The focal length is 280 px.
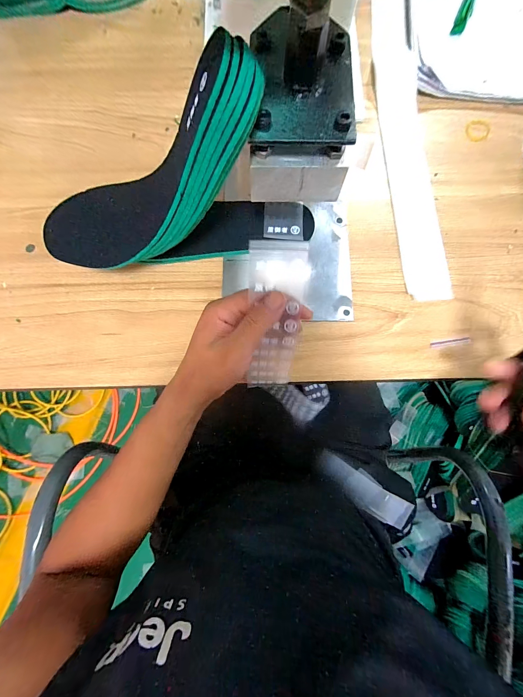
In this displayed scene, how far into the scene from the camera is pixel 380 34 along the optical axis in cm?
39.2

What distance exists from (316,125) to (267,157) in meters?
0.041

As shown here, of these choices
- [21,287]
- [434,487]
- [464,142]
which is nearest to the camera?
[21,287]

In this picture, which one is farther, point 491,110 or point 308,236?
point 491,110

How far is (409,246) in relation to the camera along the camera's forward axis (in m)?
0.323

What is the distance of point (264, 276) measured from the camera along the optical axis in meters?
0.209

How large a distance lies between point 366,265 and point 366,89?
24.9 centimetres

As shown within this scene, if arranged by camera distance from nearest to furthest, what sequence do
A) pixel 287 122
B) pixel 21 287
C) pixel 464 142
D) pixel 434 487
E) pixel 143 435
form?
1. pixel 287 122
2. pixel 143 435
3. pixel 21 287
4. pixel 464 142
5. pixel 434 487

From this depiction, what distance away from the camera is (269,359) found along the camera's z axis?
26.0 cm

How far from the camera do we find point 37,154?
346 millimetres

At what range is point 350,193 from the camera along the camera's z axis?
337 millimetres

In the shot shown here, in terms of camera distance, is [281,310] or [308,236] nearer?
[281,310]

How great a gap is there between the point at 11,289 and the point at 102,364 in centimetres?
13.9

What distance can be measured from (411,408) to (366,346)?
682mm

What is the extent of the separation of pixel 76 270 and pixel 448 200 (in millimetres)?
441

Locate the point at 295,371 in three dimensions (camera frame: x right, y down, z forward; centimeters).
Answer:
(3.6, 2.4, 29.8)

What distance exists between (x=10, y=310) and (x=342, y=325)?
364mm

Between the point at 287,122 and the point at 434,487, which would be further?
the point at 434,487

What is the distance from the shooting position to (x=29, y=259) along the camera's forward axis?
12.72 inches

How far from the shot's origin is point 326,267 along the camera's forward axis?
315mm

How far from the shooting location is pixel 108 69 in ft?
1.238

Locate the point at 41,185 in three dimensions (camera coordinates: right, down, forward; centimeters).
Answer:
(-26.2, -19.5, 33.8)

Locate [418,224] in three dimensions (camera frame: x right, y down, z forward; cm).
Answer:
(18.4, -14.5, 32.8)
